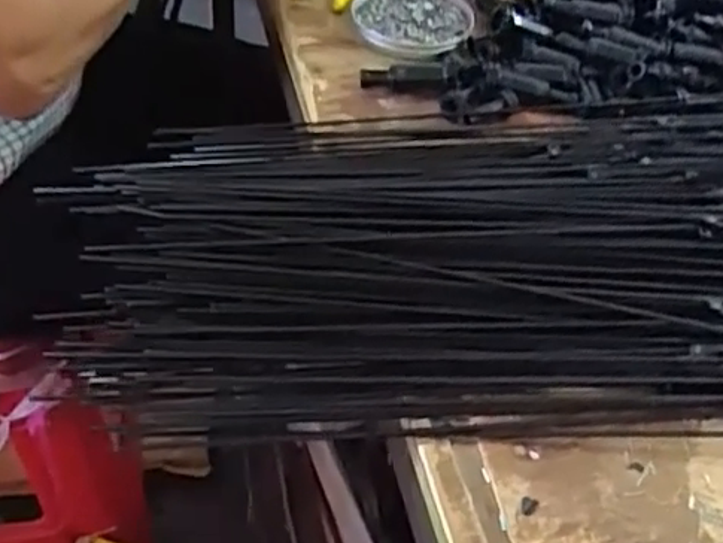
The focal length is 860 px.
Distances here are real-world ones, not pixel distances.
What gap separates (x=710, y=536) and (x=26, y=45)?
0.51m

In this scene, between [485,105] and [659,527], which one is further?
[485,105]

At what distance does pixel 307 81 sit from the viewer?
600 mm

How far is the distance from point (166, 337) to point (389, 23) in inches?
13.70

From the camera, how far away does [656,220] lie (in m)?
0.45

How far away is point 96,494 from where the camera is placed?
1017 millimetres

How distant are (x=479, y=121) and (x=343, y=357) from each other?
0.23 m

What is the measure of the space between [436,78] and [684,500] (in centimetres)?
33.1

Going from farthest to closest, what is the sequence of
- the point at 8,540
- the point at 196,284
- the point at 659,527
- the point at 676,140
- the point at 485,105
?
1. the point at 8,540
2. the point at 485,105
3. the point at 676,140
4. the point at 196,284
5. the point at 659,527

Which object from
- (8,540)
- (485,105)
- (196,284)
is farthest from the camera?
(8,540)

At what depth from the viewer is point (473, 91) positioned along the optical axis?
1.951ft

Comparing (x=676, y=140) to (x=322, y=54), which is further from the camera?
(x=322, y=54)

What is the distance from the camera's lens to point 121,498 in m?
1.02

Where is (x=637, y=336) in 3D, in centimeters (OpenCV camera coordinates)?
(13.7, 3.2, 42.5)

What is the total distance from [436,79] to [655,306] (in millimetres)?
247

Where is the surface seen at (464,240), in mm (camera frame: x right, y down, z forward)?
(53, -16, 446)

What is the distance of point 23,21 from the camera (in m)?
0.57

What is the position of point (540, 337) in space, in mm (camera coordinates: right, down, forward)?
(89, 33, 426)

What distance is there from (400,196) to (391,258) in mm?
55

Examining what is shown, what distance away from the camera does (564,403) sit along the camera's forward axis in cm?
41.9

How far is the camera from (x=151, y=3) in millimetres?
858

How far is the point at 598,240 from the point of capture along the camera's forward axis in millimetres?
444

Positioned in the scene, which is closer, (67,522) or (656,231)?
(656,231)
